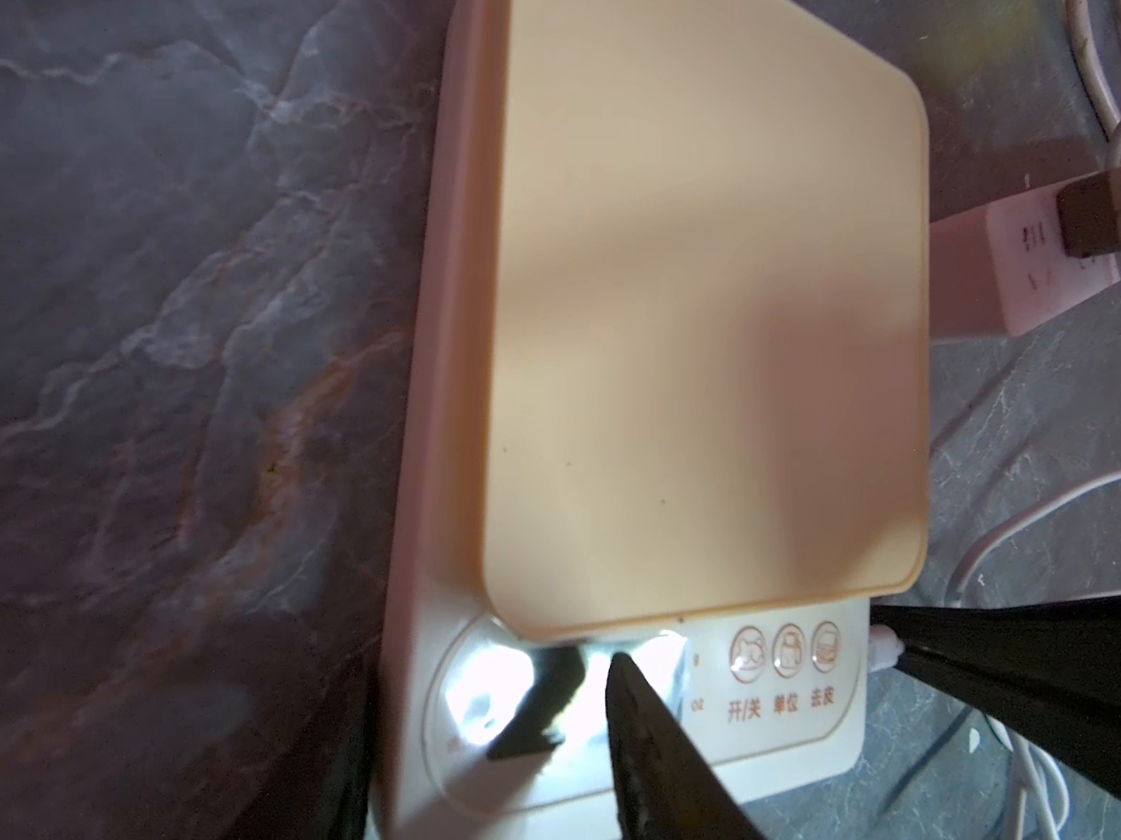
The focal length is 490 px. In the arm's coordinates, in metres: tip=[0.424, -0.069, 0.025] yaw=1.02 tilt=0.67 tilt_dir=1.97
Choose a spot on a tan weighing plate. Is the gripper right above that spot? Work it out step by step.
Tan weighing plate: pixel (704, 313)
Spot straight below the gripper: (493, 679)
Gap right in the image: about 0.043 m
Gap up in the image: about 0.070 m
Image right, in the arm's axes = (cos(yaw), sin(yaw)) = (cos(1.02), sin(1.02)) = (0.523, 0.852)
Image up, in the arm's axes = (-sin(yaw), cos(yaw)) = (-0.852, 0.523)
Move = gap right * image right + gap up * image up = 0.043 * (0.523, 0.852) + 0.070 * (-0.852, 0.523) = (-0.037, 0.073) m
New position = tip + move = (0.424, -0.069) + (-0.037, 0.073) = (0.387, 0.004) m
Distance to move = sqrt((-0.037)^2 + 0.073^2) = 0.082 m
Lined up (within 0.02 m)? 0.082 >= 0.02, so no
